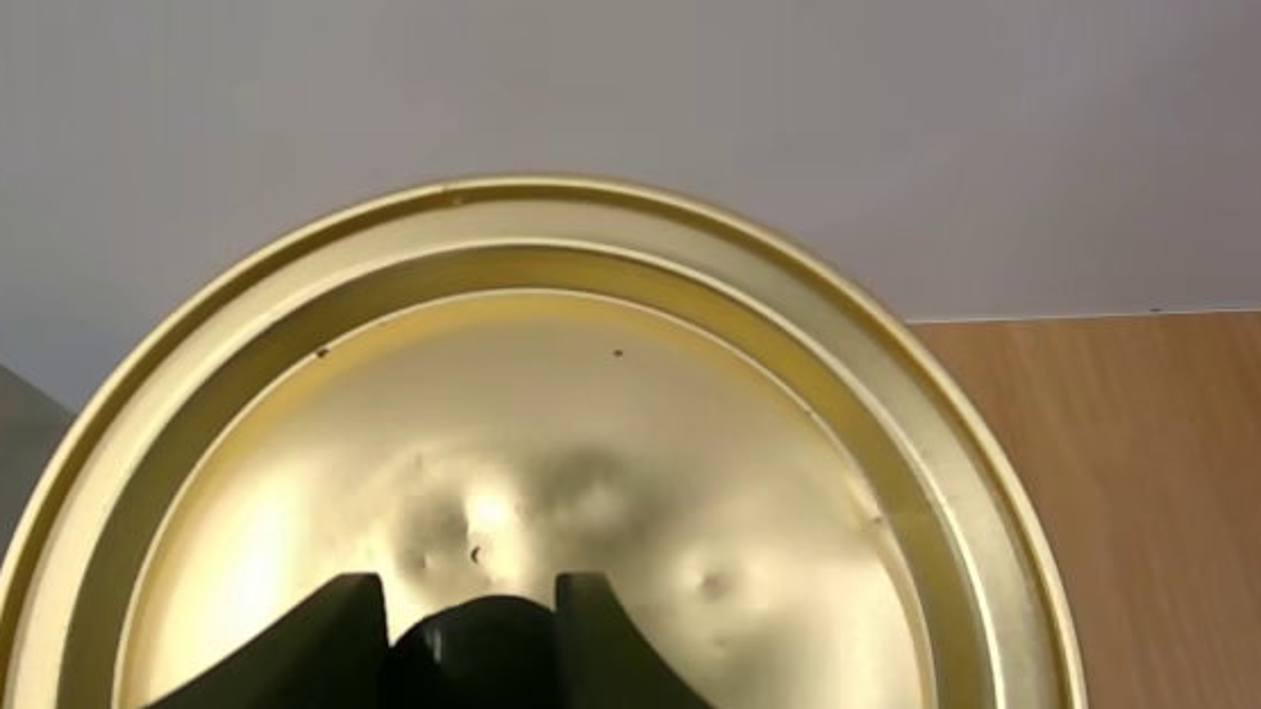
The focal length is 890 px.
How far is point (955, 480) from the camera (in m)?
0.131
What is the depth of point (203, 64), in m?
0.297
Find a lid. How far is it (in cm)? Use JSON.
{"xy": [462, 391], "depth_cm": 15.3}
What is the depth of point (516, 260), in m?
0.152
